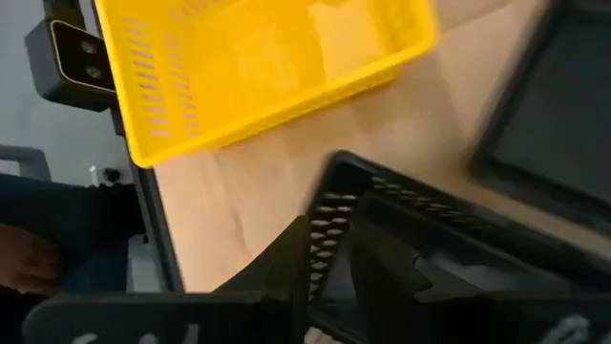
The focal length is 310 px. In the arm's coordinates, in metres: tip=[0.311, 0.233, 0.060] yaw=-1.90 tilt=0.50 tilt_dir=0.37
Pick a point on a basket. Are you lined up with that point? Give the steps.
Basket: pixel (227, 65)
Where the gripper would land: (365, 207)
Offset right in the picture ≈ -0.091 m
Offset up in the picture ≈ 0.095 m
Picture right, in the arm's axes = (cos(yaw), sin(yaw)) = (cos(-1.90), sin(-1.90)) = (-0.323, -0.946)
Picture up, in the arm's axes = (-sin(yaw), cos(yaw)) = (0.946, -0.323)
Move = offset right × picture right + offset up × picture up = -0.091 × (-0.323, -0.946) + 0.095 × (0.946, -0.323) = (0.119, 0.055) m
New position = tip + move = (0.311, 0.233) + (0.119, 0.055) = (0.430, 0.288) m
Distance to move = √(0.119² + 0.055²) = 0.131 m
Lined up (within 0.02 m)? 0.131 ≥ 0.02, so no
